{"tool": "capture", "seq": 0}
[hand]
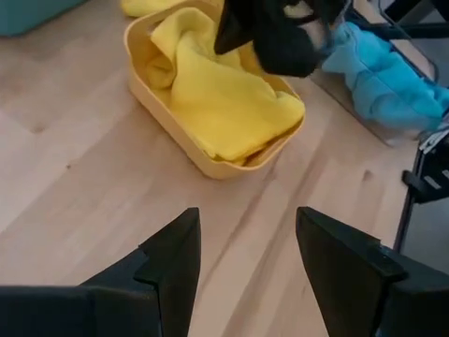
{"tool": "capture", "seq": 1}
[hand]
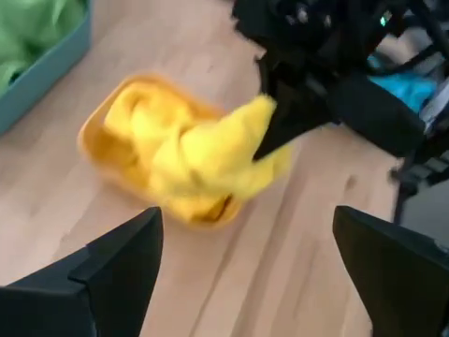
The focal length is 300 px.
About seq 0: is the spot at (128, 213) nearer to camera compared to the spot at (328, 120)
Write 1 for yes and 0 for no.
1

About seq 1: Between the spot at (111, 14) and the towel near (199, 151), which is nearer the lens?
towel near (199, 151)

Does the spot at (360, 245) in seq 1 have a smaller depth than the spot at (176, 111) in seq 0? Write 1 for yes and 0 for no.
1

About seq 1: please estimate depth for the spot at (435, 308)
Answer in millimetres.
63

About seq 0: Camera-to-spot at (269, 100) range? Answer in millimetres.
355

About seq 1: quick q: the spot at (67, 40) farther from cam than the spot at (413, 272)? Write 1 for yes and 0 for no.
1

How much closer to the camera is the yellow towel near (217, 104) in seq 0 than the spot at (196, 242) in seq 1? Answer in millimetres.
62

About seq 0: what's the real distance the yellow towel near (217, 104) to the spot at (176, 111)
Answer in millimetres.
47

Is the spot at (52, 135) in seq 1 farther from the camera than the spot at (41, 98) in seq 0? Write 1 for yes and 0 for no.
1

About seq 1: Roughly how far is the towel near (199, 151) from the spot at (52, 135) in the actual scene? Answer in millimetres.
279

